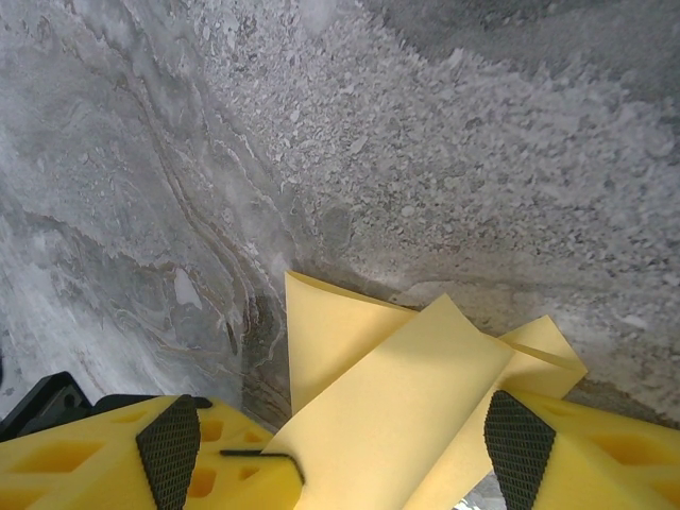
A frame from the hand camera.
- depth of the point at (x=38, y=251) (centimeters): 34
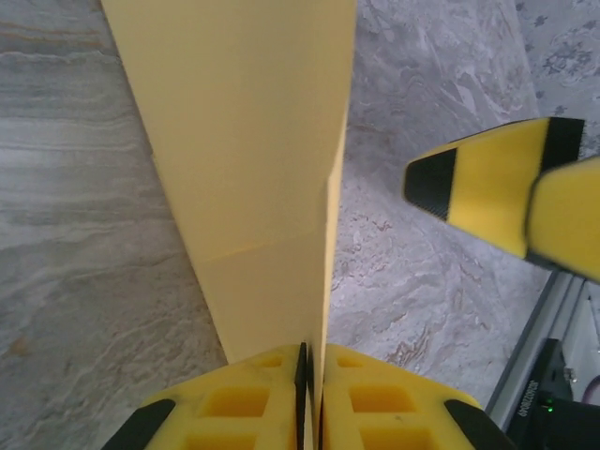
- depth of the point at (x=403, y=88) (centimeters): 22
